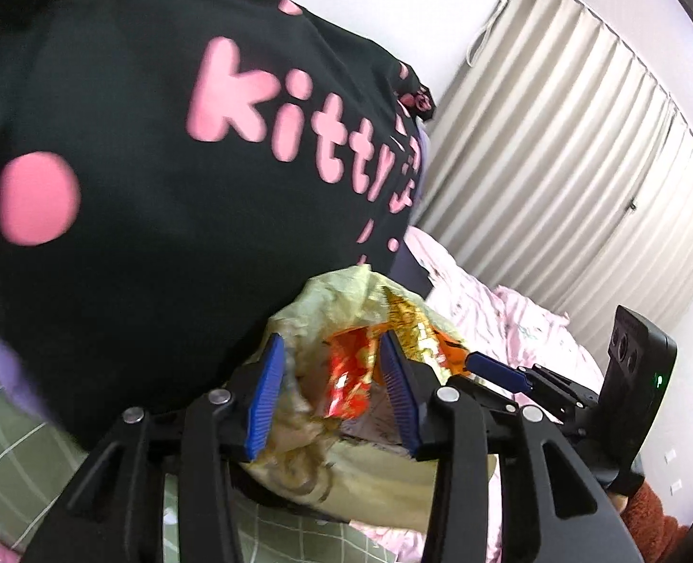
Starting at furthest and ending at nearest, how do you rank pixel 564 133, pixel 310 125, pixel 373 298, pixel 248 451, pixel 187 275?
pixel 564 133, pixel 373 298, pixel 310 125, pixel 187 275, pixel 248 451

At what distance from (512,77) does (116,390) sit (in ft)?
6.739

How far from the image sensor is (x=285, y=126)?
170 millimetres

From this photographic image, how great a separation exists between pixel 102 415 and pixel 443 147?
1957 millimetres

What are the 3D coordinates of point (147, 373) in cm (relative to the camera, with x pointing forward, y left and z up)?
(14.2, 12.0, -5.8)

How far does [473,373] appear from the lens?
216 millimetres

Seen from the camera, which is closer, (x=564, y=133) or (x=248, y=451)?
(x=248, y=451)

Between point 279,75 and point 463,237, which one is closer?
point 279,75

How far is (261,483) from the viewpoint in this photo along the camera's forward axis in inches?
5.58

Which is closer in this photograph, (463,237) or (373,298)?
(373,298)

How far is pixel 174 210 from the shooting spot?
0.120 m

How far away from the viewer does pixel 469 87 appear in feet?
4.593

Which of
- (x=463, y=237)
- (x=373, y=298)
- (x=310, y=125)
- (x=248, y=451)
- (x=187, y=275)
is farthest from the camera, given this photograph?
(x=463, y=237)

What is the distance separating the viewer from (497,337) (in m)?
1.234

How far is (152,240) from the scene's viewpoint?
114 mm

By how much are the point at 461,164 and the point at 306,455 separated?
1883mm

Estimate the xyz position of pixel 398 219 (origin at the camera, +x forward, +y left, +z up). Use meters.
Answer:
(0.783, -0.142, 0.170)

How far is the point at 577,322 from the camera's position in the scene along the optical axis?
1.693 meters

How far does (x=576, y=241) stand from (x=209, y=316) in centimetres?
214.8

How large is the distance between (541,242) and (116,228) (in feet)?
6.940

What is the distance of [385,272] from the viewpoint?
83.2 cm

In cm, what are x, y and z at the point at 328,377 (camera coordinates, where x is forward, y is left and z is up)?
(17.8, 1.1, -6.1)

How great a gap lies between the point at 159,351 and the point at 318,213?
0.518ft
